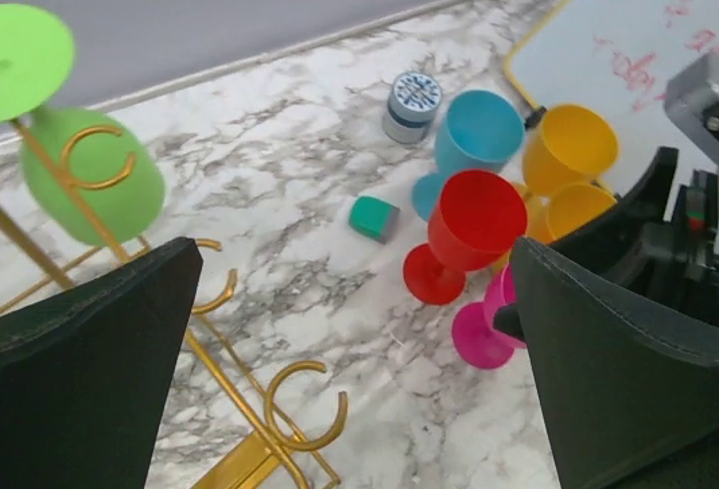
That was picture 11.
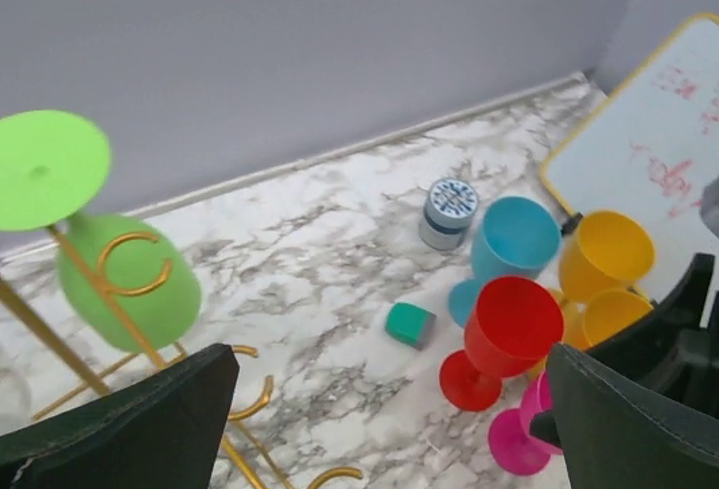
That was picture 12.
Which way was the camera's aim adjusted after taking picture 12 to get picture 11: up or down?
down
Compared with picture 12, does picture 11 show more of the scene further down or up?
down
